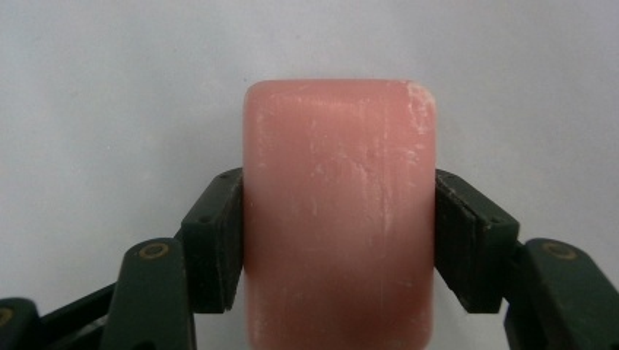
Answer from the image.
Query: How much distance separates the camera from the surface at (148,22), in centimeters?
Result: 10.8
Query: What's the camera depth reading for the soap seen at (339,212), in centimeters?
Result: 7.3
Query: I need to know which of the white table seen at (110,88) and the surface at (386,178) is farther from the camera.
Result: white table seen at (110,88)
Query: Where along the depth axis is the surface at (311,232), counting from the camera, in centimeters?
Result: 7.4
Query: Hey, which is nearer the camera, the surface at (561,282) or the surface at (492,171)?
Result: surface at (561,282)
Query: depth of the surface at (397,114)
Report lengths in centimeters.
Result: 7.2
Query: Along the viewing direction, how far away is the surface at (111,75), in centimeters?
Result: 10.8
Query: Compute the norm of the vector from the white table seen at (110,88) to the soap seen at (339,212). Report lengths in centimeters.
Result: 9.1
